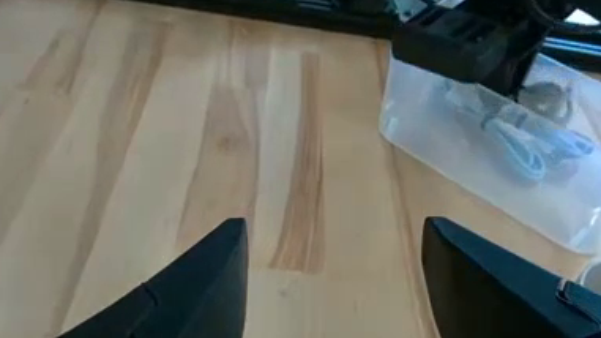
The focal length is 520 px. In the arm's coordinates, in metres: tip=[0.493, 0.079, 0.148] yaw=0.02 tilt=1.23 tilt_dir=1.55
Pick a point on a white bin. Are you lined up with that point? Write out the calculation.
White bin: at (576, 160)
Spot straight below the gripper: below the picture
Error right in the picture ≈ 0.161 m
Error up in the picture ≈ 0.155 m
Picture right, in the arm's axes = (cos(yaw), sin(yaw)) = (cos(0.02), sin(0.02)) = (1.000, 0.020)
Picture up, in the arm's axes = (-sin(yaw), cos(yaw)) = (-0.020, 1.000)
Move = error right × picture right + error up × picture up = 0.161 × (1.000, 0.020) + 0.155 × (-0.020, 1.000) = (0.158, 0.158) m
Target = tip + move = (0.493, 0.079) + (0.158, 0.158) = (0.651, 0.237) m
Length of the move = √(0.158² + 0.158²) = 0.223 m
Lined up (within 0.02 m)? 0.223 ≥ 0.02, so no
